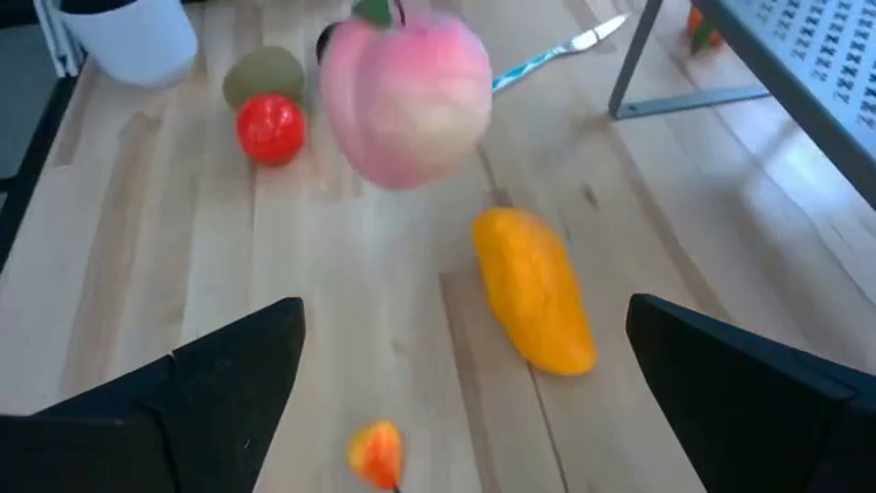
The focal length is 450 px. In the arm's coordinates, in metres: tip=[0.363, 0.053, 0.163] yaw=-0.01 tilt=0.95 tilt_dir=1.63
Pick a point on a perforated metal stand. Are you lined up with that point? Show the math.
Perforated metal stand: at (704, 97)
Going straight down, the gripper lands at: (485, 446)
Gap right in the image ≈ 0.211 m
Gap up in the image ≈ 0.283 m
Image right, in the arm's axes = (cos(yaw), sin(yaw)) = (cos(-0.01), sin(-0.01)) = (1.000, -0.010)
Image up, in the arm's axes = (-sin(yaw), cos(yaw)) = (0.010, 1.000)
Move = gap right × image right + gap up × image up = 0.211 × (1.000, -0.010) + 0.283 × (0.010, 1.000) = (0.214, 0.281) m
Target = tip + move = (0.363, 0.053) + (0.214, 0.281) = (0.577, 0.334) m
Length of the move = √(0.214² + 0.281²) = 0.353 m
Lined up (within 0.02 m)? 0.353 ≥ 0.02, so no
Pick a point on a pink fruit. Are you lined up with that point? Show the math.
Pink fruit: at (405, 84)
Going straight down, the gripper lands at: (485, 446)
Gap right in the image ≈ -0.022 m
Gap up in the image ≈ 0.098 m
Image right, in the arm's axes = (cos(yaw), sin(yaw)) = (cos(-0.01), sin(-0.01)) = (1.000, -0.010)
Image up, in the arm's axes = (-sin(yaw), cos(yaw)) = (0.010, 1.000)
Move = gap right × image right + gap up × image up = -0.022 × (1.000, -0.010) + 0.098 × (0.010, 1.000) = (-0.021, 0.098) m
Target = tip + move = (0.363, 0.053) + (-0.021, 0.098) = (0.342, 0.151) m
Length of the move = √((-0.021)² + 0.098²) = 0.100 m
Lined up (within 0.02 m)? 0.100 ≥ 0.02, so no
